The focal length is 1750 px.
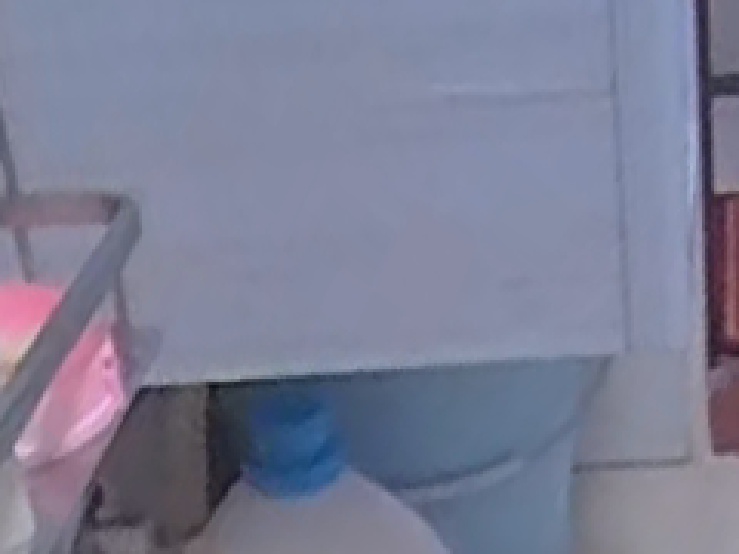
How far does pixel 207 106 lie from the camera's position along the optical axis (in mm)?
1000

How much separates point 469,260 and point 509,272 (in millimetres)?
25

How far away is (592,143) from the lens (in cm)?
89.3

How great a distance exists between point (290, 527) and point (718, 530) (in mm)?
486

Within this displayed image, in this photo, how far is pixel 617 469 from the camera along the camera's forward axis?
1.636 metres

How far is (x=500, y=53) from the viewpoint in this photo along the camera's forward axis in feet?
2.935

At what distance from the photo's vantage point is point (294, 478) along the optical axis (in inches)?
43.69

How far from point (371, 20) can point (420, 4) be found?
0.125ft

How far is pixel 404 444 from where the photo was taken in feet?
4.418

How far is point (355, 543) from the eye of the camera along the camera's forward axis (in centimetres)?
113.5

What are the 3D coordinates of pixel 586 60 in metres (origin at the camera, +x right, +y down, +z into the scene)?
(0.108, -0.107, 0.872)

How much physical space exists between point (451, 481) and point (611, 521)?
24.7 cm

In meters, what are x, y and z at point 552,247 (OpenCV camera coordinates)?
(0.097, -0.015, 0.923)

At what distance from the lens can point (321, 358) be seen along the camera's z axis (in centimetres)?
100.9

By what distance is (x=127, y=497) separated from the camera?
45.83 inches

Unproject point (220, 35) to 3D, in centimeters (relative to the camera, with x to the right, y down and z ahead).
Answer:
(-8.2, -13.3, 99.1)
